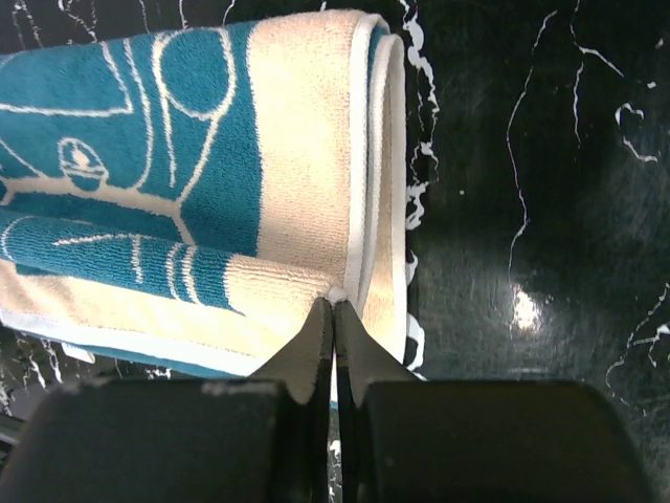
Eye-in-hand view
Q1. Estimate how far from the lens pixel <193, 53> is.
A: 17.9cm
B: 31.5cm
A1. A

Q2. Of pixel <370, 292> and pixel <446, 154>, which has the smaller depth?
A: pixel <370, 292>
B: pixel <446, 154>
A2. B

Q3. How far is pixel <26, 133> from me, looking through this camera?
A: 24.6cm
B: 15.9cm
A3. A

Q4. Which sits closer to the camera, pixel <433, 328> or pixel <588, 34>, in this frame?
A: pixel <433, 328>
B: pixel <588, 34>
A4. B

Q5. Could you estimate how far pixel <366, 49> is from the camera?
A: 37.3cm
B: 59.8cm
C: 23.3cm
D: 14.5cm
A5. D

Q6. I want to know how far pixel <366, 49> is from pixel <370, 292>.
A: 10.7cm
B: 17.7cm
C: 29.3cm
A6. A

Q7. Could you work out the distance between pixel <588, 34> and pixel <433, 328>?
A: 27.3cm
B: 13.5cm
A7. B

